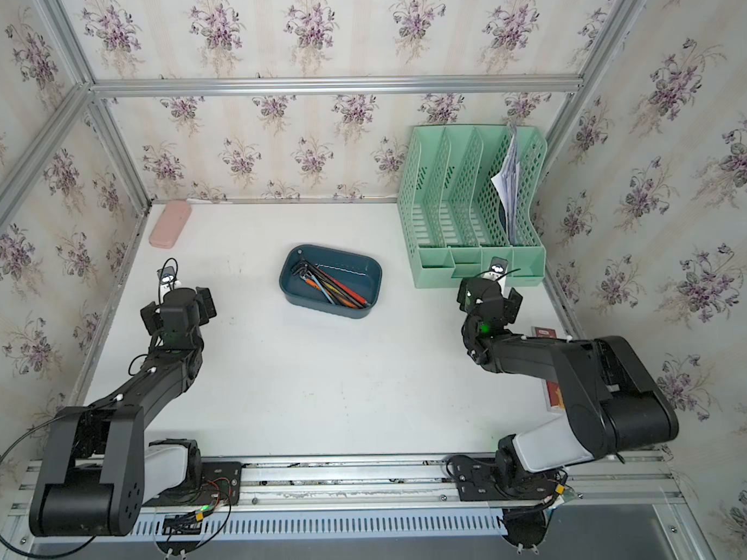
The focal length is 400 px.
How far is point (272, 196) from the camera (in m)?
1.263
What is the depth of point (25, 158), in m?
0.759
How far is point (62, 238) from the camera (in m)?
0.894
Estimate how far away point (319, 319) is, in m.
0.977
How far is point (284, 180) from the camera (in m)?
1.224
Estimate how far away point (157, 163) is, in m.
1.163
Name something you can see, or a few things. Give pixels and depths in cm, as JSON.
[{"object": "pink case", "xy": [174, 216], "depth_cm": 115.7}]
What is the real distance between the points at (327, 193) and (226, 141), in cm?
34.9
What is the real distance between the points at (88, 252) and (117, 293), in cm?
14.5
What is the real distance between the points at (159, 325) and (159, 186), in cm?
57.1
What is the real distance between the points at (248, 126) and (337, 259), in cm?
43.6
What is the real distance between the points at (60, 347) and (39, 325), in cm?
8.3
